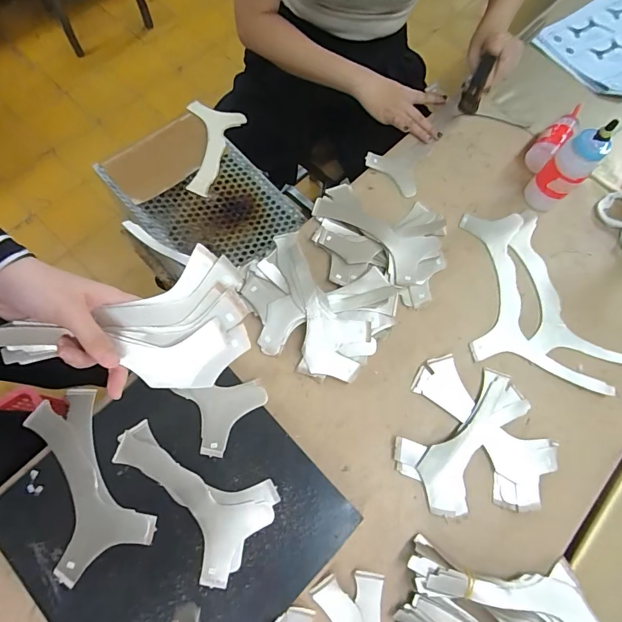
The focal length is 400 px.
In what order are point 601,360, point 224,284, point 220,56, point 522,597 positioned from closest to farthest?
1. point 224,284
2. point 522,597
3. point 601,360
4. point 220,56

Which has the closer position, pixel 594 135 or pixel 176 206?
pixel 594 135

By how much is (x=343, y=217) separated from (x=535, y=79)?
443 millimetres

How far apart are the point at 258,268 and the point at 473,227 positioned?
1.081 feet

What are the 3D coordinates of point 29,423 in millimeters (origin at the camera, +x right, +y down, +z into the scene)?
(-326, 131, 467)

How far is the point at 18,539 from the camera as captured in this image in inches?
16.80

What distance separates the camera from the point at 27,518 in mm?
436

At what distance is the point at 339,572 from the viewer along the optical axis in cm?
45.0

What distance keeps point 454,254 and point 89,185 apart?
54.00 inches

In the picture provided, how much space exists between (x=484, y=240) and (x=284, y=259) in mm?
304

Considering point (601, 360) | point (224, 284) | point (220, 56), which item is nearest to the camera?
point (224, 284)

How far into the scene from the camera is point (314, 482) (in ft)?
1.516

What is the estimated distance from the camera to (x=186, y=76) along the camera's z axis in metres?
1.561

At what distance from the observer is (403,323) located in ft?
1.809

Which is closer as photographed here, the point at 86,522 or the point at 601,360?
the point at 86,522

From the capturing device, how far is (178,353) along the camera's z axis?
1.193 ft

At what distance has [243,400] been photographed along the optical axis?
0.486 metres

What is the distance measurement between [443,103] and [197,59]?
1280 millimetres

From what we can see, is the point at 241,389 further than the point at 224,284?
Yes

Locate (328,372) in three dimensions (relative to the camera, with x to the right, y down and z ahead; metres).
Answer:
(0.022, 0.079, 0.519)

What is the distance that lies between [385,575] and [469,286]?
380mm

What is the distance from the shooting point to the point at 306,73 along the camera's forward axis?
67.0cm

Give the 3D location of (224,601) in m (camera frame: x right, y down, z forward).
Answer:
(-0.090, 0.304, 0.421)
